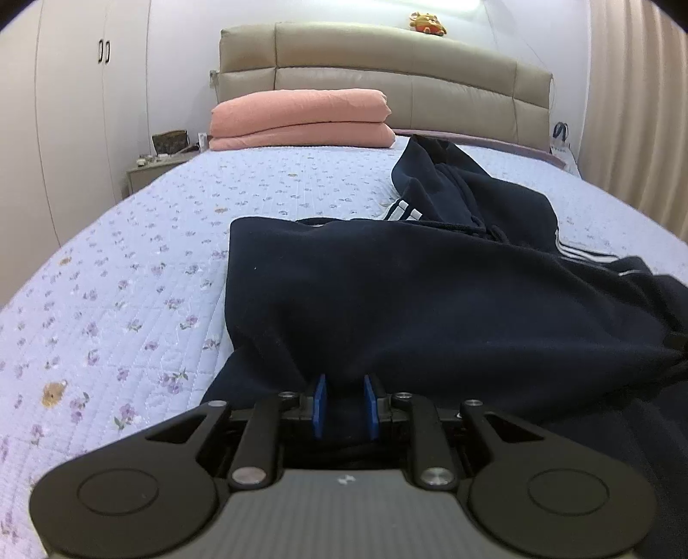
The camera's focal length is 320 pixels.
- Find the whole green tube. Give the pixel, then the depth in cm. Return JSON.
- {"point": null, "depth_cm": null}
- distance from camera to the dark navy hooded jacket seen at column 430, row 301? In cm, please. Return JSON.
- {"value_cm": 17.6}
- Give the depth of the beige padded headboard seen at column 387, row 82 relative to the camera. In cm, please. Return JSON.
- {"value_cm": 130.4}
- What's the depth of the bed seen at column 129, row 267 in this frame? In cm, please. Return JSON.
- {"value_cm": 25.5}
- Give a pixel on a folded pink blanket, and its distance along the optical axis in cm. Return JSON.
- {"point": [301, 118], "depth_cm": 90.1}
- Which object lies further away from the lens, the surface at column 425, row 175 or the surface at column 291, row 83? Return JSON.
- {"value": "surface at column 291, row 83"}
